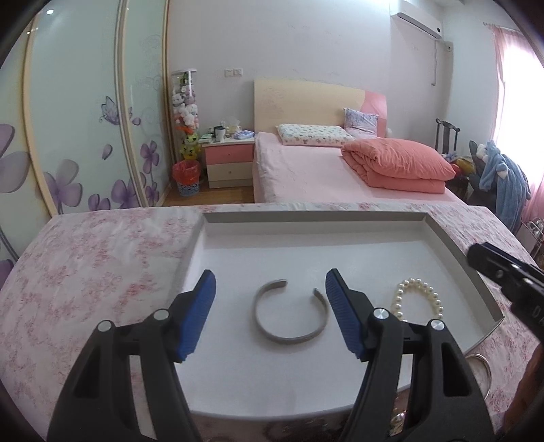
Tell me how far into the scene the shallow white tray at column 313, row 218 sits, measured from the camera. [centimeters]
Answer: 24.9cm
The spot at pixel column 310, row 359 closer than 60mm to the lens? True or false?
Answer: False
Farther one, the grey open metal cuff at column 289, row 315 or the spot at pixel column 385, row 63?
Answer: The spot at pixel column 385, row 63
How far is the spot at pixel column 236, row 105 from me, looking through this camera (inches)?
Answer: 71.3in
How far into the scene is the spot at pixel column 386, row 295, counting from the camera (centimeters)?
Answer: 18.1cm
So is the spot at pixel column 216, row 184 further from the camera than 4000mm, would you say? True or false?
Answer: False
